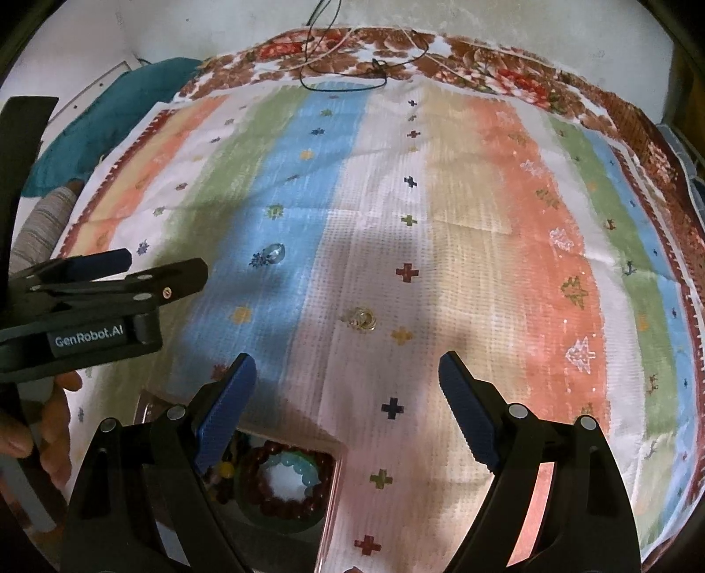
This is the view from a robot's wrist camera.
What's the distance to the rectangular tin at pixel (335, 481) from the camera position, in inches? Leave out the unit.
4.6
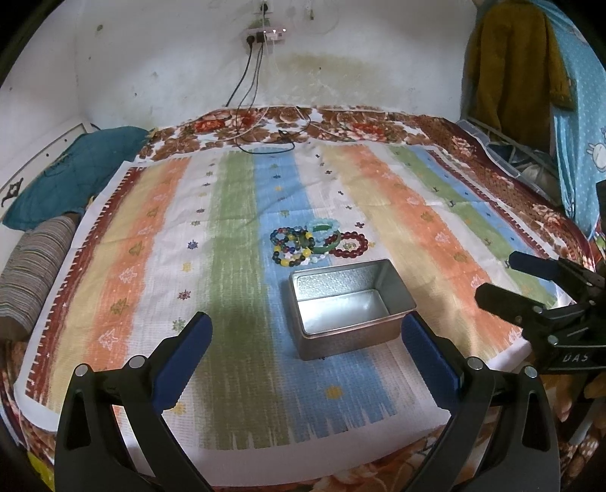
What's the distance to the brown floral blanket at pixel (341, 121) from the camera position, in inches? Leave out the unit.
35.5
